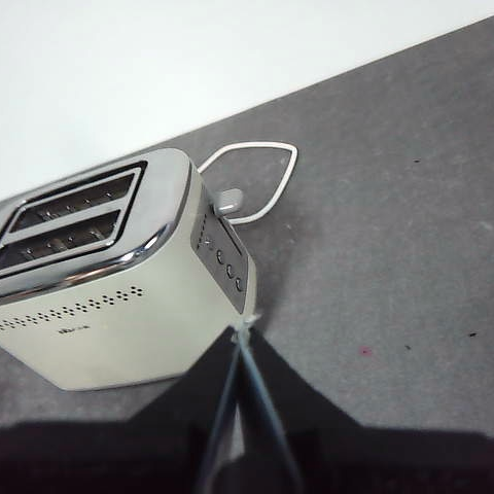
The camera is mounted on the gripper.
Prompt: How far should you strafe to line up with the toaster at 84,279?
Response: Left: 126 mm.

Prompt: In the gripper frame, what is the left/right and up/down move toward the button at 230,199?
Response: Left: 16 mm / down: 42 mm.

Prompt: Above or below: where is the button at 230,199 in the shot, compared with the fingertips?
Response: Above.

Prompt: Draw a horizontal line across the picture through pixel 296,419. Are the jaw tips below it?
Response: No.

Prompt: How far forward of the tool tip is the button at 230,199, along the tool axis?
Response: 298 mm.

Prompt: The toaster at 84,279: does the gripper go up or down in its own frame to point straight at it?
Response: Down.

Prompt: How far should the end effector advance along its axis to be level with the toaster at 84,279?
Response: 212 mm.

